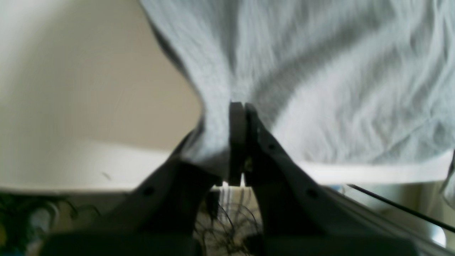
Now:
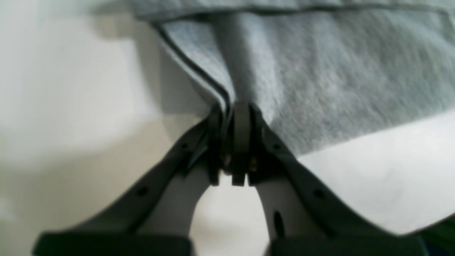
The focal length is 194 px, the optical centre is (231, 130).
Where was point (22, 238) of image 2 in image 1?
out of view
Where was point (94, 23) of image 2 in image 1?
out of view
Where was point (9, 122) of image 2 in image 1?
out of view
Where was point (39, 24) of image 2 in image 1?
out of view
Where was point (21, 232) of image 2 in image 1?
out of view
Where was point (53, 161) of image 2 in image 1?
out of view
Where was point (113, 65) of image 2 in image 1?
out of view
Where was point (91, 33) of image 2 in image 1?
out of view
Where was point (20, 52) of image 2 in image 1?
out of view
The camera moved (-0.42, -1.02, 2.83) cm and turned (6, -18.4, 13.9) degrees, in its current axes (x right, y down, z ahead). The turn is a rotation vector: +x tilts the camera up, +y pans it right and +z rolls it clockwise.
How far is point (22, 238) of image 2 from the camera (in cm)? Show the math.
Match in image 1: out of view, so can't triangulate
Depth ≈ 11.7 cm
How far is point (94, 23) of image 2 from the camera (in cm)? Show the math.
Match in image 1: out of view, so can't triangulate
Depth ≈ 11.6 cm
